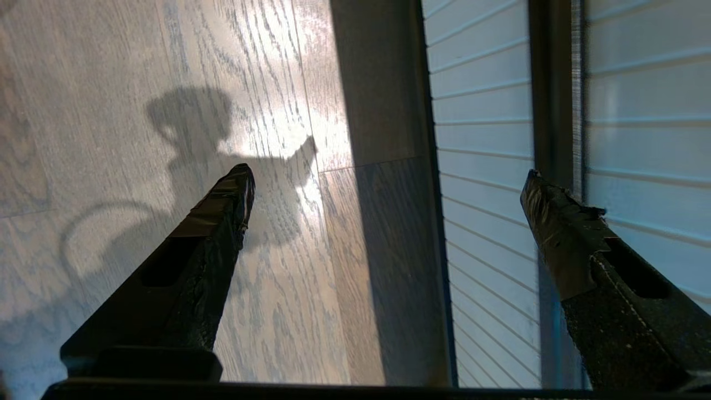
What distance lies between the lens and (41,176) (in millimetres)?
341

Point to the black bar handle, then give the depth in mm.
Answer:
(547, 111), 171 mm

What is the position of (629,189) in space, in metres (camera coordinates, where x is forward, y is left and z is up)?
(0.156, -0.120, 0.005)

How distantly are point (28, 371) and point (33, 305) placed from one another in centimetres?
6.9

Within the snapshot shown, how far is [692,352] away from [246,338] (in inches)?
17.09

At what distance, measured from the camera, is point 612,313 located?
0.08 metres

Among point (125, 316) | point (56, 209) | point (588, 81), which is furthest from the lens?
point (56, 209)

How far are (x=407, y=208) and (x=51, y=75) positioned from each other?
38.2cm

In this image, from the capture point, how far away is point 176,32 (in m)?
0.34

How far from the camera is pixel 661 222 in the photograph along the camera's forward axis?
14.5 cm

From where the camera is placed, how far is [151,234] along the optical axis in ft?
1.24

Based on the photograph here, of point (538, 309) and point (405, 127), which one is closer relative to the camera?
point (538, 309)

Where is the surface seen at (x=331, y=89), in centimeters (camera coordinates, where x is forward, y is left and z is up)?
(39.0, 2.7, 12.0)

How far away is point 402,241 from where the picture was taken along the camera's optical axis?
44.8 cm

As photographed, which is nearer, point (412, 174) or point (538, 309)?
point (538, 309)

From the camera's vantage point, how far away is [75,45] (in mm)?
328

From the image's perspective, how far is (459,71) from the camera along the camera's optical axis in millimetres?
262

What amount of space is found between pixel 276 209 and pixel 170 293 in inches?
13.17
